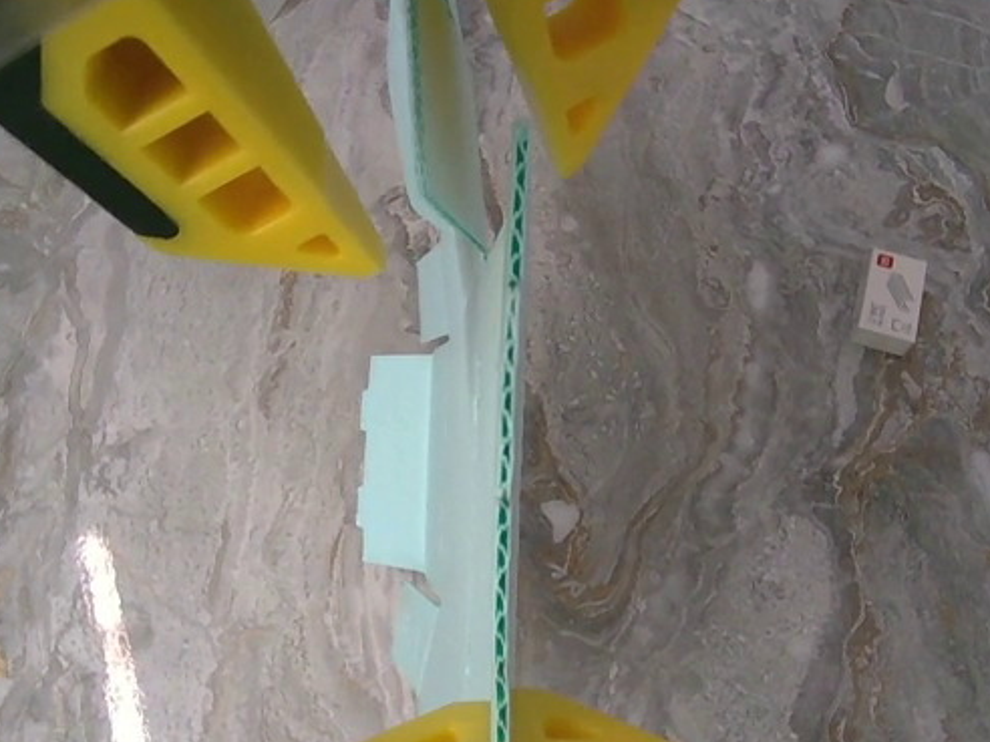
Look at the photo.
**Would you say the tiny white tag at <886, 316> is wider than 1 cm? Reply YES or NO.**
YES

